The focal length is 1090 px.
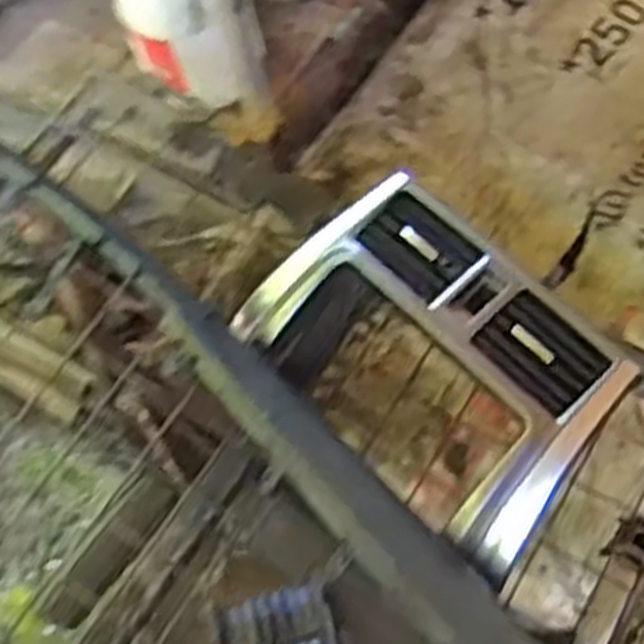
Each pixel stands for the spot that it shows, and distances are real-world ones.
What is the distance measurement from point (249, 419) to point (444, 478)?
0.397 meters

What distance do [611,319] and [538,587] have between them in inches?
13.35

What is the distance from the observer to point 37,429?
1.661m

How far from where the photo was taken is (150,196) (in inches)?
71.26

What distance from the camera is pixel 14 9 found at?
1.405 m

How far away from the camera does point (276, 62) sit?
1.387 meters

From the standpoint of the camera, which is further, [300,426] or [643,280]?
[643,280]

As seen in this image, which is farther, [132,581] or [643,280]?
[643,280]

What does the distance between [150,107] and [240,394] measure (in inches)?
14.09

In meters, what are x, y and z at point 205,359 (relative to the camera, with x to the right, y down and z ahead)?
(-0.087, 0.027, 0.833)

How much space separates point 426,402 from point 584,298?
0.279m

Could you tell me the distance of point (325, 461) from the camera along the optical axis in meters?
0.824

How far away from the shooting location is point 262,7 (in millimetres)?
1385

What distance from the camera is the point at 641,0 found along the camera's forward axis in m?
1.399

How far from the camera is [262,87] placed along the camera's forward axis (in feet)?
4.041

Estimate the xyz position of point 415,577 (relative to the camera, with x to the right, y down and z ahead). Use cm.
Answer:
(6.5, 17.6, 76.1)

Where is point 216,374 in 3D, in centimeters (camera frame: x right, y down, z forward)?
(-7.8, 3.9, 82.9)

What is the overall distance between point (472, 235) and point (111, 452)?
90.9cm

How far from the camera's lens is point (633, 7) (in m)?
1.400

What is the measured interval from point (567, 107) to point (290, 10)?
0.373m
